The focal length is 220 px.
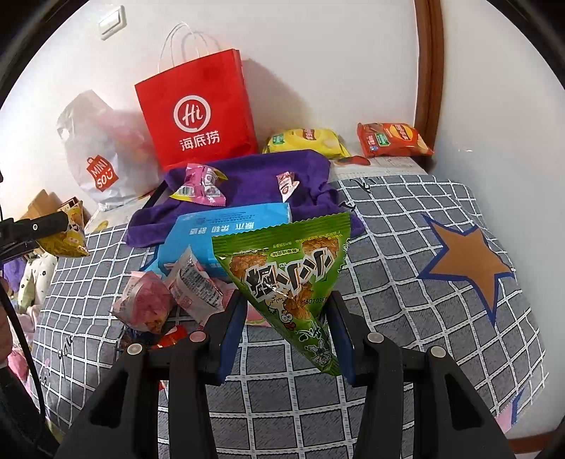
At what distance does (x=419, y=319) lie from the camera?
187 mm

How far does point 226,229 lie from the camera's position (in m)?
0.23

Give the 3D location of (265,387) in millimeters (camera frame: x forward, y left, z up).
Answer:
(163, 19, -131)

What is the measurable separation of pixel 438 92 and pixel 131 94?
2.654ft

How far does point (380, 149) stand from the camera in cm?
44.9

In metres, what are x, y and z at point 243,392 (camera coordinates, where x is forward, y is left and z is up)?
(0.160, 0.039, -0.138)

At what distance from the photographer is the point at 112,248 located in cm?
32.2

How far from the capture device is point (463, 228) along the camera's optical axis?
0.884 ft

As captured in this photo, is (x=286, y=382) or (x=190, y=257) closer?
(x=286, y=382)

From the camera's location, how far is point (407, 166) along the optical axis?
428 mm

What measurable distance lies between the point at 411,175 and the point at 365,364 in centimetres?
41.9

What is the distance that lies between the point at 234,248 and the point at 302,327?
0.166ft

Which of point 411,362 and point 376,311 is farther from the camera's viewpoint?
point 376,311

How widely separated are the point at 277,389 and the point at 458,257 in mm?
277

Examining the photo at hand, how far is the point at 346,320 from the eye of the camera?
0.09 m

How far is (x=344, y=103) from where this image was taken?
466 millimetres

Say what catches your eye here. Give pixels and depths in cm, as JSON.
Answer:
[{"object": "green triangular snack packet", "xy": [286, 279], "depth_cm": 9.4}, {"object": "purple towel", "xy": [254, 176], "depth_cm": 42.3}, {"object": "bed", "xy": [406, 226], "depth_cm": 28.8}, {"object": "red paper bag", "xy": [197, 116], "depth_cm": 37.1}]
